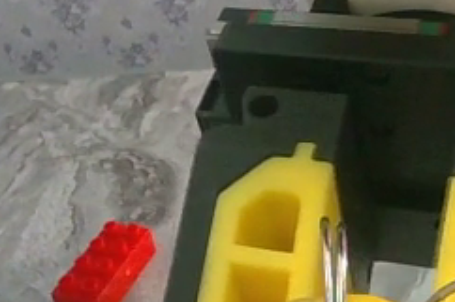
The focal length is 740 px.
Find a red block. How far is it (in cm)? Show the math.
Pixel: (104, 274)
Endpoints: (81, 255), (128, 289)
Size in pixels = sqrt((128 - 81)^2 + (289 - 255)^2) = 58 px
True size ≈ 3.5 cm
Distance from the camera = focal length * true size / size in pixels = 740 * 3.5 / 58 = 44.7 cm
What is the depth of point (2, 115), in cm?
66.2
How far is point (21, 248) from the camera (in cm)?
49.1
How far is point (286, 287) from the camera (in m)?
0.122
